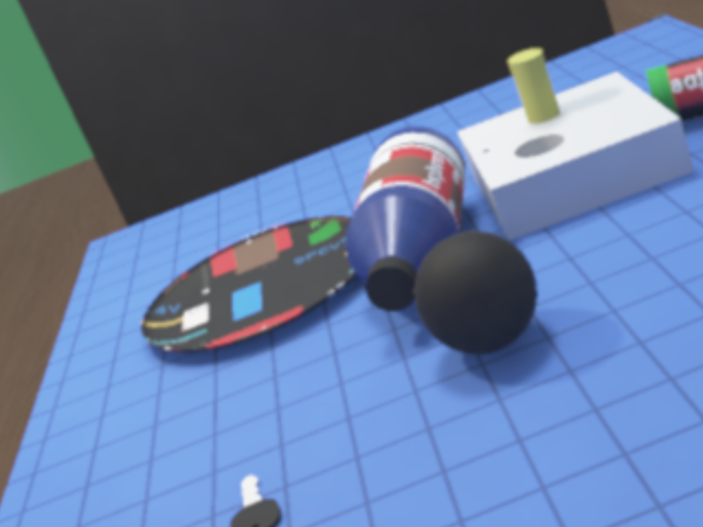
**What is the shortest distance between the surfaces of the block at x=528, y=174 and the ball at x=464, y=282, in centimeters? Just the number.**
9.2

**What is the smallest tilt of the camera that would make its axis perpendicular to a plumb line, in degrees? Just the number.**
23

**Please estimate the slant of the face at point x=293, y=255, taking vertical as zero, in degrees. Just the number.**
90

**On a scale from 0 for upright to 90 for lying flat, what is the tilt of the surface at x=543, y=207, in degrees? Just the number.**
0

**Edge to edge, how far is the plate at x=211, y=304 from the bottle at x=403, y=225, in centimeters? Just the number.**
0.7

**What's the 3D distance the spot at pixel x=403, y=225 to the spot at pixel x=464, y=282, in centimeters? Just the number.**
10.0

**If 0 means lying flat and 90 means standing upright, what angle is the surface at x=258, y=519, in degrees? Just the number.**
2

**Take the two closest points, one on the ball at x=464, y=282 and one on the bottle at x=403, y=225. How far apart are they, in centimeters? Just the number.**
1.3

